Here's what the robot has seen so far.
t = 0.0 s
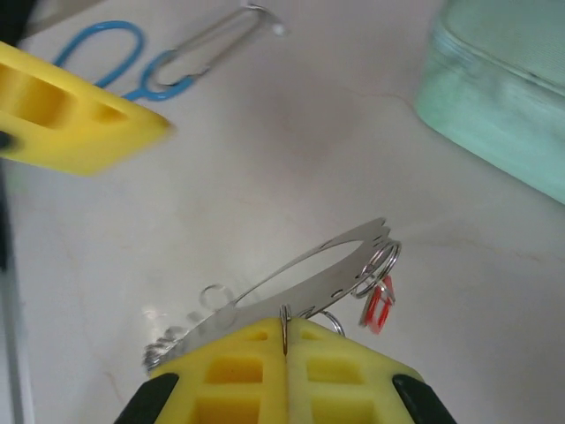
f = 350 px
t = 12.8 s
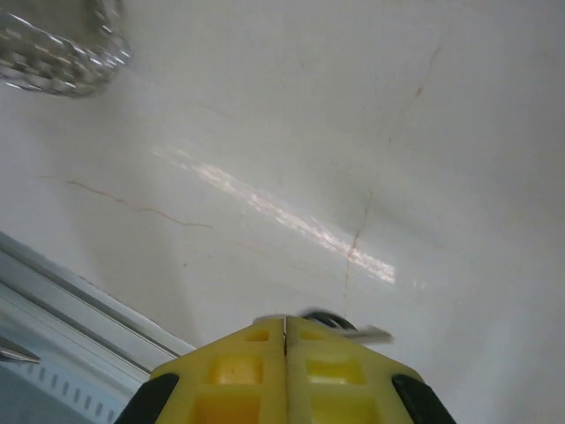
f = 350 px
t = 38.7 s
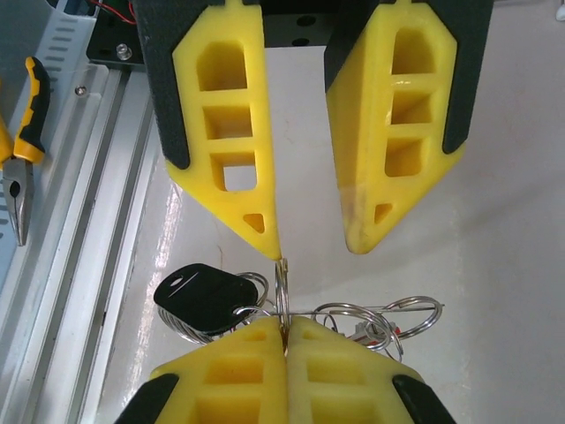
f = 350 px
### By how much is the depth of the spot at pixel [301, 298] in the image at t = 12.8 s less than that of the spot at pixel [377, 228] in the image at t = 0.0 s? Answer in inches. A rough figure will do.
4

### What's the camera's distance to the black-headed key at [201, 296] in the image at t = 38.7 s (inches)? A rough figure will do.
5

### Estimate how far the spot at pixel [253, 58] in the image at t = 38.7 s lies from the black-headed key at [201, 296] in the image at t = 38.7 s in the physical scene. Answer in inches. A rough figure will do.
3

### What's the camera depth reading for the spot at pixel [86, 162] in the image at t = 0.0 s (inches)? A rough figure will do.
4

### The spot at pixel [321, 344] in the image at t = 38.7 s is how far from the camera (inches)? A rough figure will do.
3

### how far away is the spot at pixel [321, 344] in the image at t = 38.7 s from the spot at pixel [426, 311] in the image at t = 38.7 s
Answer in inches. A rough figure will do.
8

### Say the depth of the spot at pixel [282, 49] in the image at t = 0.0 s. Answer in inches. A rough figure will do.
16

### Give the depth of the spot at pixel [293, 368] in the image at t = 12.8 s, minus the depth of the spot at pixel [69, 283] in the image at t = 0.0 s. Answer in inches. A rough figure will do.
-10

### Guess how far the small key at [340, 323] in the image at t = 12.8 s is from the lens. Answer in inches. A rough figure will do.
8

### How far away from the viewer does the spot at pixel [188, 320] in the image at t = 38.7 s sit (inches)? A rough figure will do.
4

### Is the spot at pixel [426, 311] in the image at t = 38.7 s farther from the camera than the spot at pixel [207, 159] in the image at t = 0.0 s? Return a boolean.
false

